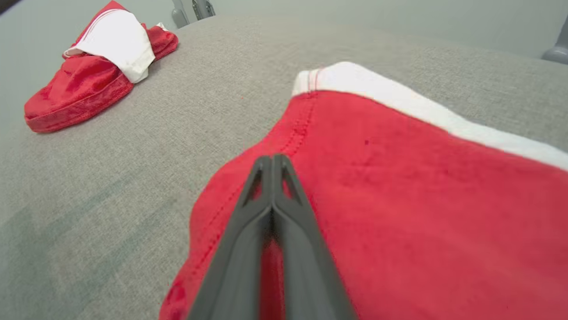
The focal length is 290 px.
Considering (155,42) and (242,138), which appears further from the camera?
(155,42)

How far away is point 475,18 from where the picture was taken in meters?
0.484

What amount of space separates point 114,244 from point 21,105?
2.926 ft

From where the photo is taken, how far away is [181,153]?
214 millimetres

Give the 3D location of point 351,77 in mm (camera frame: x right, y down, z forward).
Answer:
(31, -37, 130)

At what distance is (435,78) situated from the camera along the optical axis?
23.0 cm

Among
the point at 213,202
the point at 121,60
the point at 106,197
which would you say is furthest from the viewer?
the point at 121,60

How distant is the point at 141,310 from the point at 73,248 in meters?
0.077

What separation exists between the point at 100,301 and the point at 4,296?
8.1 cm

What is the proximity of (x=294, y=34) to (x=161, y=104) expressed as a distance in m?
0.176

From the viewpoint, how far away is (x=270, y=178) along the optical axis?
9.1cm

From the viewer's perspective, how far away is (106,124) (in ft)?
0.880

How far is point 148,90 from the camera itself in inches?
11.79

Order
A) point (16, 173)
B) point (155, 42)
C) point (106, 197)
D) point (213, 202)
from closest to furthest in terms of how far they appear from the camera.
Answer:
point (213, 202), point (106, 197), point (16, 173), point (155, 42)

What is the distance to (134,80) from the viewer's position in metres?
0.309

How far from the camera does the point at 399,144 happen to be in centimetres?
11.4

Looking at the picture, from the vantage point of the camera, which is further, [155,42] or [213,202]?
[155,42]

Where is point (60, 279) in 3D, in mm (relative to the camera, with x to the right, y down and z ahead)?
(-134, 73, 166)

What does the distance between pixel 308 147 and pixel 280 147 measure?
1.2 centimetres

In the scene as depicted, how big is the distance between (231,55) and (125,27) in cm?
13.2

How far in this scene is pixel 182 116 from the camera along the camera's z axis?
24.8cm

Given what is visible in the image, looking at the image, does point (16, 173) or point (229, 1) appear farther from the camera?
point (229, 1)

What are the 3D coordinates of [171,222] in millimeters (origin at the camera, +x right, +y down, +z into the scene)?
(-68, 38, 173)
